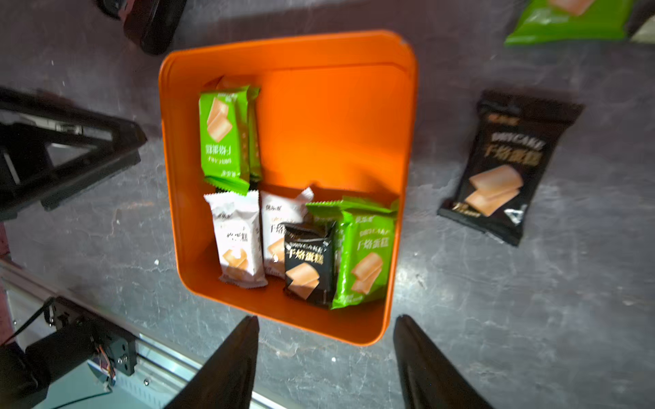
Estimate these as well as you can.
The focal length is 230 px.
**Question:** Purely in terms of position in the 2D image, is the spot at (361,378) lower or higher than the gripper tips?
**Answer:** Lower

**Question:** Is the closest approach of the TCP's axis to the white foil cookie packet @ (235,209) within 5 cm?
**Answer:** No

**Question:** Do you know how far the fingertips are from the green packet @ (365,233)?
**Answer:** About 8.6 cm

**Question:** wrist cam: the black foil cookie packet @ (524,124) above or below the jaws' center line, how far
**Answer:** Up 6.4 cm

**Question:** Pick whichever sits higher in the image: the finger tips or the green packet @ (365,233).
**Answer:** The green packet @ (365,233)

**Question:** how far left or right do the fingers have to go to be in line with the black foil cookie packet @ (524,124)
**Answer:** Right 12.4 cm

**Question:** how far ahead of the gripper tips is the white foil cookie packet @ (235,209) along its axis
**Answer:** About 12.3 cm

